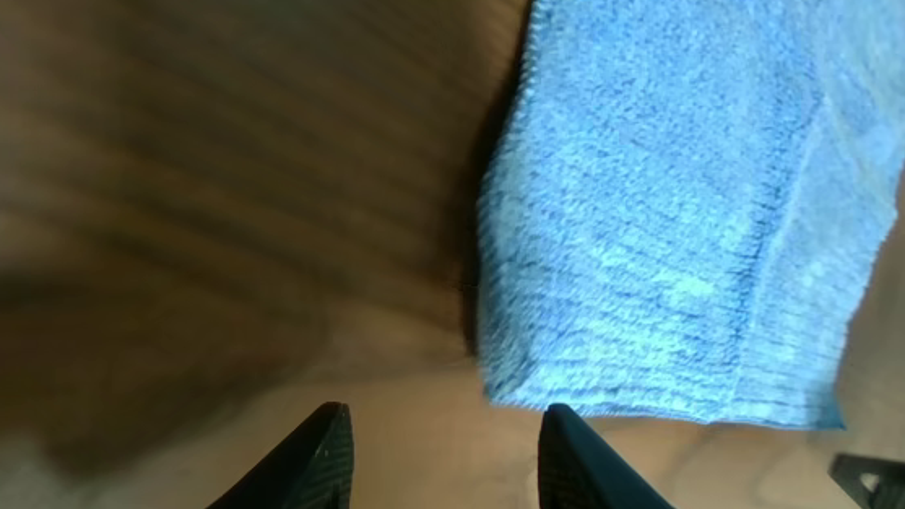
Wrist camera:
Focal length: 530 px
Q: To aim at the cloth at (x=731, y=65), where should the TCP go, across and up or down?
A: 100 millimetres right, 48 millimetres up
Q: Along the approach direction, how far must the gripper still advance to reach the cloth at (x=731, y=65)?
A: About 118 millimetres
